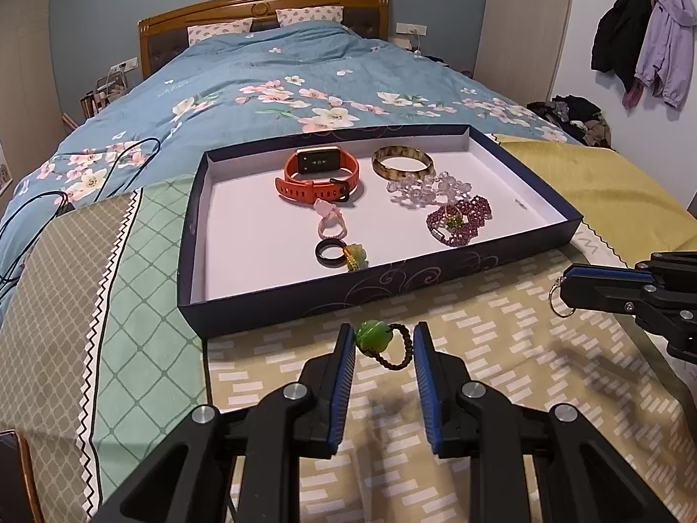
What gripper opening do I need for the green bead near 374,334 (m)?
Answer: 0.014 m
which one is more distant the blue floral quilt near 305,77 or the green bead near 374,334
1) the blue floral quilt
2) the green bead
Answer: 1) the blue floral quilt
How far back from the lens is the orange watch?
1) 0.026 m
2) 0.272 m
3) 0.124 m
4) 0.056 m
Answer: 2) 0.272 m
